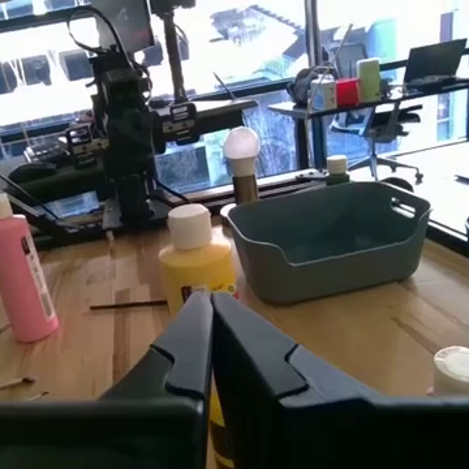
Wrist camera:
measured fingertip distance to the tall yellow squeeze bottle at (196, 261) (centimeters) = 15.9
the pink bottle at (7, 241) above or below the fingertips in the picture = above
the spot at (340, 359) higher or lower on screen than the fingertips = lower
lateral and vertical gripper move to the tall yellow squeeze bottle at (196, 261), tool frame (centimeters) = 0.1 to the right, then 5.5 down
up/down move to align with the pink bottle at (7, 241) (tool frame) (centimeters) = 10.3 down
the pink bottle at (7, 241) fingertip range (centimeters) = 37.0
